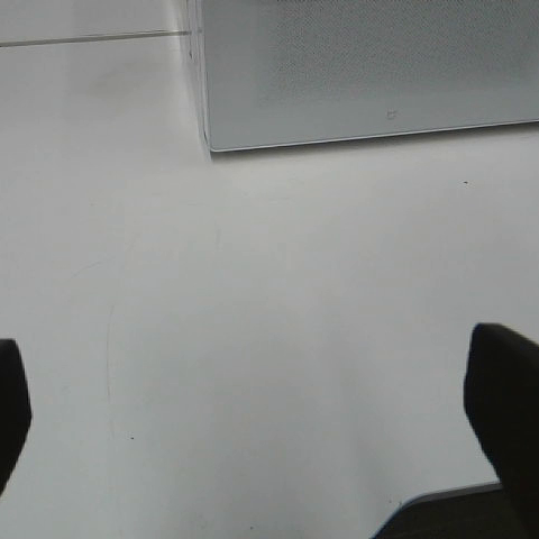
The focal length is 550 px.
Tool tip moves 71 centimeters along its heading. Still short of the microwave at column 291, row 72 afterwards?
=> nope
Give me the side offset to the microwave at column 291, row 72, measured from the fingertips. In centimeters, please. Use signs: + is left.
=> -4
